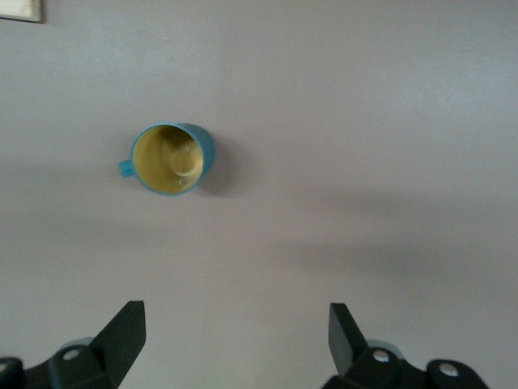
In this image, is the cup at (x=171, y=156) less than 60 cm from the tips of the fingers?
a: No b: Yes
b

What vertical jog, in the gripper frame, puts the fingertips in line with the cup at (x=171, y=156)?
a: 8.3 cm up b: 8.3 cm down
a

